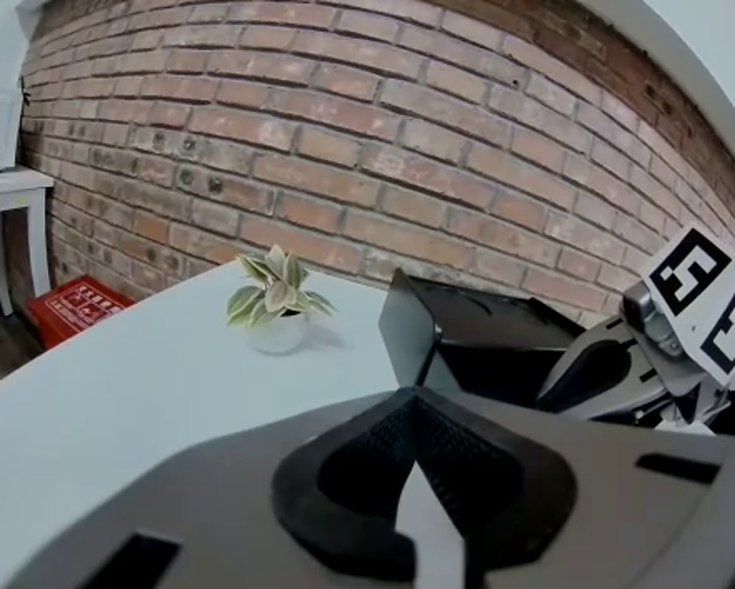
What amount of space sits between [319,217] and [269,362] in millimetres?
278

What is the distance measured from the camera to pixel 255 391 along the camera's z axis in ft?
0.632

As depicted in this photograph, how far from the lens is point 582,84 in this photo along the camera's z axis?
0.272m

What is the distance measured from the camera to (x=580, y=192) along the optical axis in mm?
353

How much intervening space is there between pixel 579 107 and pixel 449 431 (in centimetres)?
58.3

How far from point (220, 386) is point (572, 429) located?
21.8 cm

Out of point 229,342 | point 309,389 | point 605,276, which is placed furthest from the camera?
point 605,276

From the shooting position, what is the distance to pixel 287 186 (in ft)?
1.345

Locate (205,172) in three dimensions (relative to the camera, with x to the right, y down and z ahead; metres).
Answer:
(-0.316, -0.219, 0.413)

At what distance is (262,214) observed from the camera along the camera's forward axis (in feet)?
1.415

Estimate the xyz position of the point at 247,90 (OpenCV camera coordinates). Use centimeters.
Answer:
(-23.4, -35.6, 35.5)

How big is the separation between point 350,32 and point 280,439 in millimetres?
543

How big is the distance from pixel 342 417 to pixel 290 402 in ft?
0.388

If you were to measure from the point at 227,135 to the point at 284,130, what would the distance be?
11.6 centimetres

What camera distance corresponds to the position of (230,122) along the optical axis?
37.7cm

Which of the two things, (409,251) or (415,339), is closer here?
(415,339)

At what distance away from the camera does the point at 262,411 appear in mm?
178

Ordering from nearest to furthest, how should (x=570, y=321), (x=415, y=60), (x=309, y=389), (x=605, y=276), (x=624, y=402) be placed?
(x=624, y=402)
(x=309, y=389)
(x=570, y=321)
(x=415, y=60)
(x=605, y=276)

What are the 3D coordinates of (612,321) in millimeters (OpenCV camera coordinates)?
(212, 32, 161)

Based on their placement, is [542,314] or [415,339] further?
[542,314]

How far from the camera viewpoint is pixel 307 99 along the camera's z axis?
353mm

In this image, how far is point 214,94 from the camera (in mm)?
360
